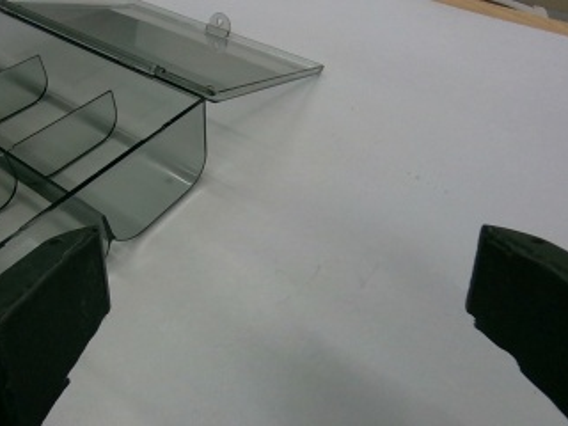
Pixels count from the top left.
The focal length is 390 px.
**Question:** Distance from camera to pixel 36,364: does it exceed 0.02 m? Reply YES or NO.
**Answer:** YES

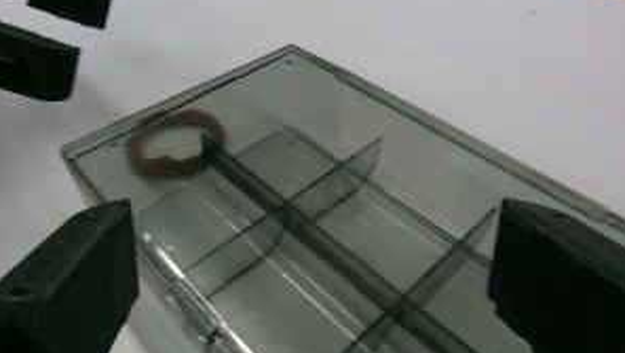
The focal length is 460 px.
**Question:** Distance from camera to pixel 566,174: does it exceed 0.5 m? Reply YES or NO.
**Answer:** NO

